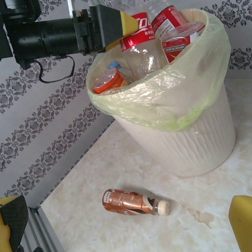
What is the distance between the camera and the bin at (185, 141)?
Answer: approx. 39.9 centimetres
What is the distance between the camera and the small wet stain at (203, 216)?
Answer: approx. 42.4 centimetres
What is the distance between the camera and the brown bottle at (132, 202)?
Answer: approx. 48.0 centimetres
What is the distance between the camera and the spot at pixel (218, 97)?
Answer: approx. 37.9 centimetres
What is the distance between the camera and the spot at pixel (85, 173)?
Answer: approx. 73.3 centimetres
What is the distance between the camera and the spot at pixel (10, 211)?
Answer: approx. 8.1 centimetres
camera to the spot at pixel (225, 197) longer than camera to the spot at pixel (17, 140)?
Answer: nope
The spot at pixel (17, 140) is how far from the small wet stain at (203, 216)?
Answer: approx. 63.4 centimetres
